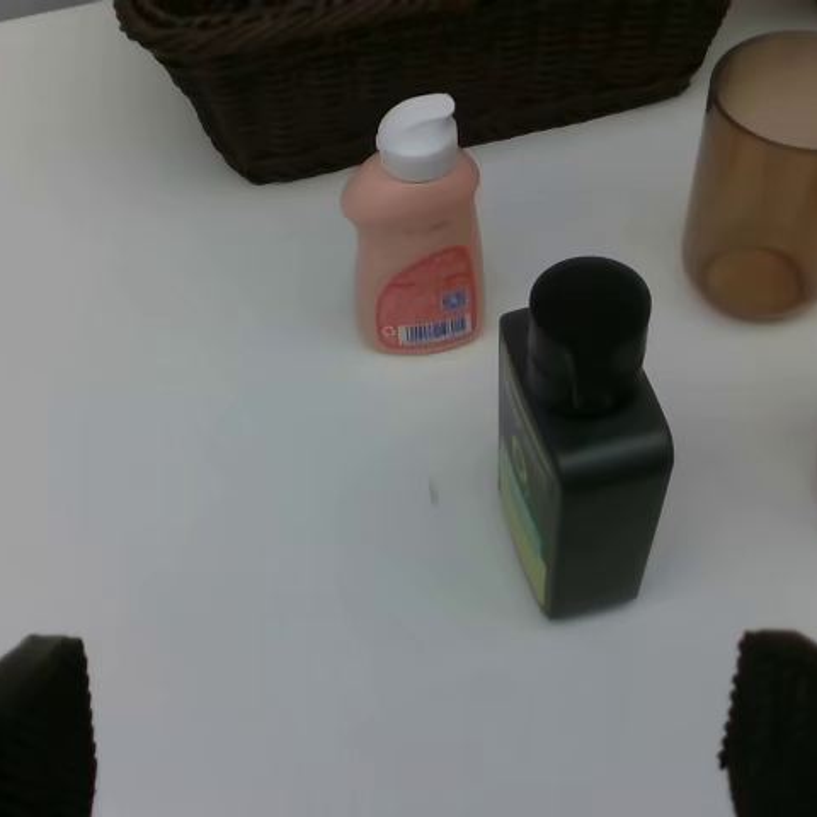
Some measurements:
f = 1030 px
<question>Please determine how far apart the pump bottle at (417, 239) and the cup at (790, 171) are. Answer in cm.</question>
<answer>13.4cm.</answer>
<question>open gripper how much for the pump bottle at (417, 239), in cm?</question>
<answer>4.8cm.</answer>
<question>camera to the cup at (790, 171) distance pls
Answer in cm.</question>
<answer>36.5cm.</answer>
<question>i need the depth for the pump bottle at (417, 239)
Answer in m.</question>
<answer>0.398m.</answer>
